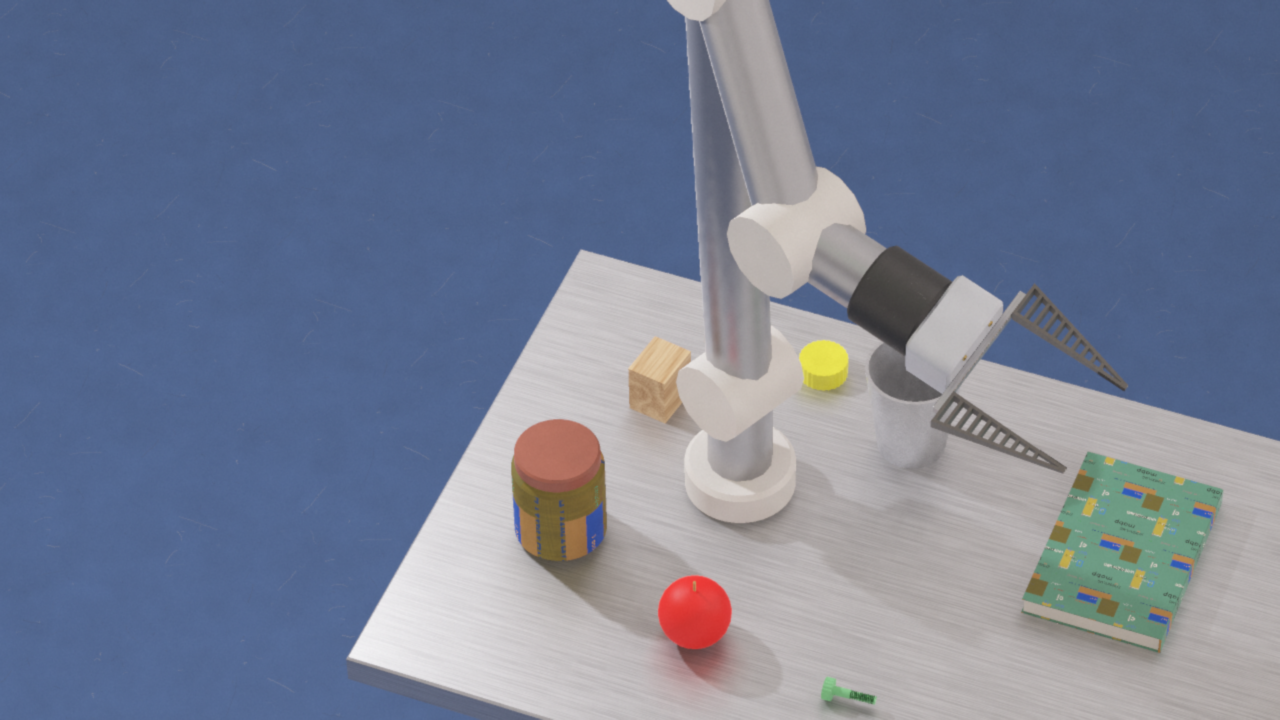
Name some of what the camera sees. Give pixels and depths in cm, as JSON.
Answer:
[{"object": "bolt", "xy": [844, 692], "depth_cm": 358.3}, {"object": "book", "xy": [1122, 551], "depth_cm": 367.5}]

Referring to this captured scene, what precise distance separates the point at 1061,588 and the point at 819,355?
334 millimetres

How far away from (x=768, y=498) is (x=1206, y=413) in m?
1.379

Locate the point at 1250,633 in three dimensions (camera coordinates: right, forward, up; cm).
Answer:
(51.1, 363.4, -22.9)

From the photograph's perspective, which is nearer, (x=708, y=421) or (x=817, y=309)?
(x=708, y=421)

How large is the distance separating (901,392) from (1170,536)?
0.272 metres

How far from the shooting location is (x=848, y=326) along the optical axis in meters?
3.885

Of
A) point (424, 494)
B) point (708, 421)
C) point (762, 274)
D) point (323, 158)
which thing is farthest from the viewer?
point (323, 158)

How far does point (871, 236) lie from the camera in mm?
5182

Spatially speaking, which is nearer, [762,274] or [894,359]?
[762,274]

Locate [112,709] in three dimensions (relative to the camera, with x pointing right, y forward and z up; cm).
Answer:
(-57.2, 471.0, -37.9)

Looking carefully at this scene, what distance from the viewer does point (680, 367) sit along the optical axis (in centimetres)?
379.0

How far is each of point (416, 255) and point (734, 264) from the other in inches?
66.18

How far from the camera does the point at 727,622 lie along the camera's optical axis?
361.1 centimetres

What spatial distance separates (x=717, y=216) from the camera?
3494 millimetres

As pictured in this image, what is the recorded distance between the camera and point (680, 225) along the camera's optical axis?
5.200 meters

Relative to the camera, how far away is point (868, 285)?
330.9 cm

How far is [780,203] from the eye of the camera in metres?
3.332
